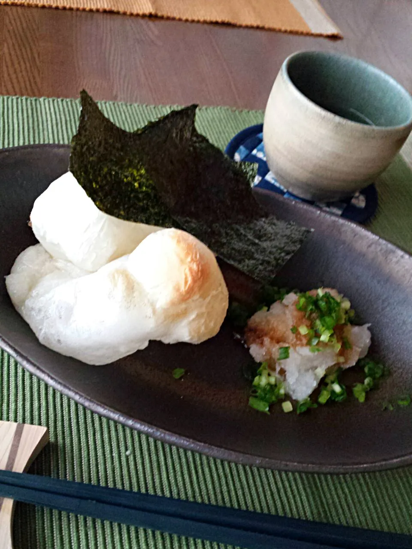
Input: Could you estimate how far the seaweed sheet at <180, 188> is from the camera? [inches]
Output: Depth: 14.5 in.
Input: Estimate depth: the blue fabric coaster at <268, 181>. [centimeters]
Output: Estimated at 44.5 cm.
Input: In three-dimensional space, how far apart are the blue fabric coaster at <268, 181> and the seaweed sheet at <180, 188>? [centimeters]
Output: My estimate is 9.5 cm.
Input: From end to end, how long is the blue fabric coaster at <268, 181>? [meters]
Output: I'd guess 0.105 m.
